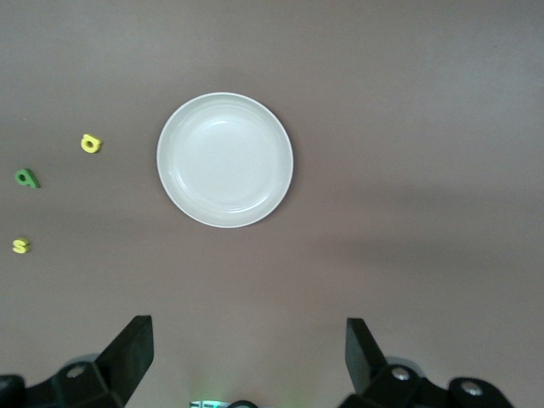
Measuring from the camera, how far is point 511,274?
544 millimetres

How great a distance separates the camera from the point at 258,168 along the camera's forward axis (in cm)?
49.9

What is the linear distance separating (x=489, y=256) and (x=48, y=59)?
0.742 metres

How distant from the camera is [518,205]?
0.509m

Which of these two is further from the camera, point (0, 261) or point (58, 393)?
point (0, 261)

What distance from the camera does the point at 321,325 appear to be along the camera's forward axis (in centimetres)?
58.5

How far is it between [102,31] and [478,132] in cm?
55.6

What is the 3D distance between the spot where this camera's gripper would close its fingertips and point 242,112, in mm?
365

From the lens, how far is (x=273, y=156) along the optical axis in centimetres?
49.1

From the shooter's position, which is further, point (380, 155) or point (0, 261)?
point (0, 261)

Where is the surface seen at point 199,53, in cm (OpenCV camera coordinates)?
(-10.5, -21.4, 45.9)

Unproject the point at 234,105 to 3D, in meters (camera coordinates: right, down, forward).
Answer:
(-0.057, -0.141, 0.467)

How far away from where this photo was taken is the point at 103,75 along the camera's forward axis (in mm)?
471

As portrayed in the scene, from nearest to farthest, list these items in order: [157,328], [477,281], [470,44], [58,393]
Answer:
[58,393], [470,44], [477,281], [157,328]

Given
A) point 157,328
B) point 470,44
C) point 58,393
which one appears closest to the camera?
point 58,393

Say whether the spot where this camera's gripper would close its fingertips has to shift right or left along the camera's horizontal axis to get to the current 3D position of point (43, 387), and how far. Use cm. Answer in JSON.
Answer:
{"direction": "left", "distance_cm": 6.3}

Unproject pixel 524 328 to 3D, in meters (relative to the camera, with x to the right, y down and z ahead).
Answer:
(0.440, 0.217, 0.574)

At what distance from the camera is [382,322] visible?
0.580 meters

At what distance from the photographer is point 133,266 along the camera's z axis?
563mm

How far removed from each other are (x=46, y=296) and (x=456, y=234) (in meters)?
0.717

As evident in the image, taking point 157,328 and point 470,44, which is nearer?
point 470,44

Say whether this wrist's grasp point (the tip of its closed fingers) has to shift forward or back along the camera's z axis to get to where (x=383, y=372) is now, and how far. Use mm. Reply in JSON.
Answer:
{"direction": "back", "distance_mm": 57}

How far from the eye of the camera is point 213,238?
21.34 inches

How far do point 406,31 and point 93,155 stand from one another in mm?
492

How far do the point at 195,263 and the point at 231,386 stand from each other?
270mm

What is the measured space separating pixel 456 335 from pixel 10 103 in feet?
2.693

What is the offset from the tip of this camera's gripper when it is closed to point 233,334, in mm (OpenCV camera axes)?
(-64, 176, 434)
